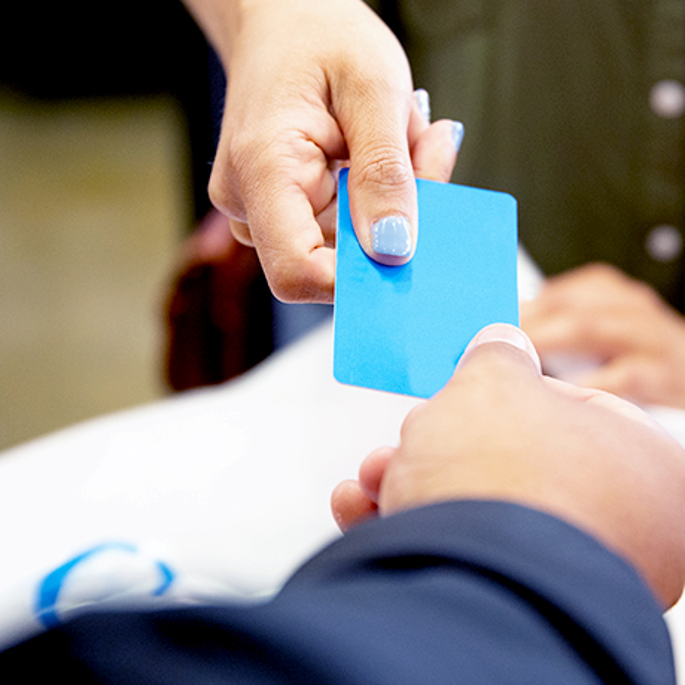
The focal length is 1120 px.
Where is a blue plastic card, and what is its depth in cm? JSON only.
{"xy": [426, 289], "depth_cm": 33.3}
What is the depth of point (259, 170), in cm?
36.0
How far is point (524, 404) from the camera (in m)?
0.287
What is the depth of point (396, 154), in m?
0.346
